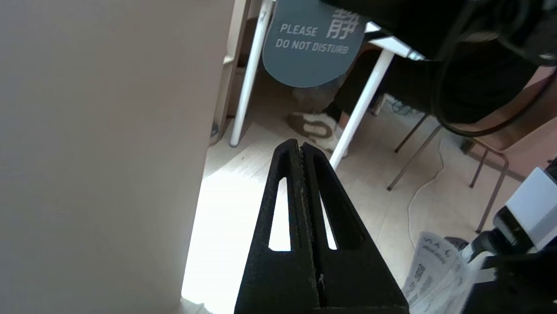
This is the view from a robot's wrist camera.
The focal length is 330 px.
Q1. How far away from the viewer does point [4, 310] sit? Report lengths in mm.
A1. Approximately 456 millimetres

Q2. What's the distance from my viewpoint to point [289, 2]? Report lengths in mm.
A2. Approximately 219 millimetres

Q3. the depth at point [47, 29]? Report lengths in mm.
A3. Approximately 301 millimetres

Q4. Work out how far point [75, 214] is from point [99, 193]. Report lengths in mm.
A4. Approximately 44 millimetres

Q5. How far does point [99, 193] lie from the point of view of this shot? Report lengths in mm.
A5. Approximately 464 millimetres

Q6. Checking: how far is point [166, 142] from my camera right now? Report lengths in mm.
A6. Approximately 505 millimetres

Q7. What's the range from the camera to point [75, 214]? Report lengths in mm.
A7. Approximately 453 millimetres

